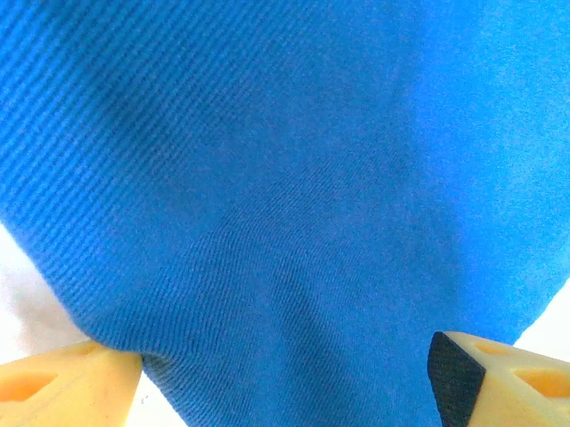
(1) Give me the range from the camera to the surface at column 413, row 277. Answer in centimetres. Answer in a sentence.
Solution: Measured from the camera, the surface at column 413, row 277 is 13.9 cm away.
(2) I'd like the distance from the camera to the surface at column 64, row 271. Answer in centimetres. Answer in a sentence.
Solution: The camera sees the surface at column 64, row 271 at a depth of 7.4 cm.
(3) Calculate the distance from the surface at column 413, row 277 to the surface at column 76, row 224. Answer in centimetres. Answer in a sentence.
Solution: The actual distance between the surface at column 413, row 277 and the surface at column 76, row 224 is close to 11.8 cm.
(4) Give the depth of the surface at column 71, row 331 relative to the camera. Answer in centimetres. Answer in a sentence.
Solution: Measured from the camera, the surface at column 71, row 331 is 9.7 cm away.
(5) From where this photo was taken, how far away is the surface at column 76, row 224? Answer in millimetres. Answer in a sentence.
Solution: The surface at column 76, row 224 has a depth from the camera of 72 mm.
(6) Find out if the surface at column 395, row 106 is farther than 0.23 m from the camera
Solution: no
